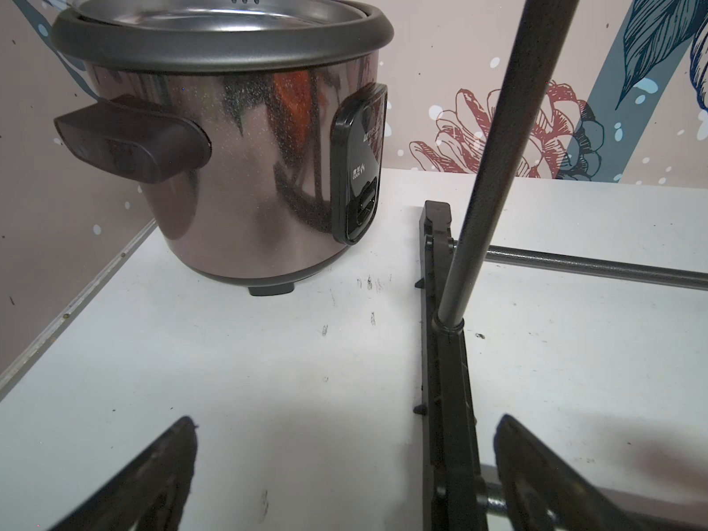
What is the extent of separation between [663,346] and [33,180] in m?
0.54

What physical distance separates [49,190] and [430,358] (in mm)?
367

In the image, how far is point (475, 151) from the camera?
44.2 cm

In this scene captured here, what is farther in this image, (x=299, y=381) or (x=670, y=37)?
(x=670, y=37)

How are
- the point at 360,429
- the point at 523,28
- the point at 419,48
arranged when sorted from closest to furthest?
the point at 523,28, the point at 360,429, the point at 419,48

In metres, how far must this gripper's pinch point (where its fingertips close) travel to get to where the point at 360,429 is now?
0.10

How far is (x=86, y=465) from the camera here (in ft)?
0.54

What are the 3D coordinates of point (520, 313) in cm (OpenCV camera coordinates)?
(13.8, 3.7, 25.3)

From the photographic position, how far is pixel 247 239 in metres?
0.20

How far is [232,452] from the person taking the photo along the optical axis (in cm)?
17.3

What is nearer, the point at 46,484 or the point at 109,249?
the point at 46,484

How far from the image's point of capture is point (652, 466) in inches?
7.08

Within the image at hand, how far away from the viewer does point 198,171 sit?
6.45 inches

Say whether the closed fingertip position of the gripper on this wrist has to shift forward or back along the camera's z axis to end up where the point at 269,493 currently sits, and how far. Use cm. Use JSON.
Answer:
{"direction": "forward", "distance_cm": 6.5}

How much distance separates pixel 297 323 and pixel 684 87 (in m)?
0.54

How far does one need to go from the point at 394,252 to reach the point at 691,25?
417 mm

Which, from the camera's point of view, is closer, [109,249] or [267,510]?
[267,510]

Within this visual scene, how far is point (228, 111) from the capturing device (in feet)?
0.48

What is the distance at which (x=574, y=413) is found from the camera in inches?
7.82

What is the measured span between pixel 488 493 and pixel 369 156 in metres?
0.19

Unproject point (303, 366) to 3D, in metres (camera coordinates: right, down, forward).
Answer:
(-0.036, 0.067, 0.212)

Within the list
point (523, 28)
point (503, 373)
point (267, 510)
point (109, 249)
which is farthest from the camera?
point (109, 249)

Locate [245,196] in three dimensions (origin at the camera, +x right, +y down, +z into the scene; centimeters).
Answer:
(-6.6, -3.9, 17.8)

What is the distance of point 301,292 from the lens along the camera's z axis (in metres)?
0.26

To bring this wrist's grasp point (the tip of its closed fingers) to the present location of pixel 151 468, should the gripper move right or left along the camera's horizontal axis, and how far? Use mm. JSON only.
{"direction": "left", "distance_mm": 47}

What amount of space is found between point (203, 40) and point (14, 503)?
239 millimetres

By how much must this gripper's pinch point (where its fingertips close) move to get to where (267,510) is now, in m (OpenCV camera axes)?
(-0.042, 0.071, 0.060)
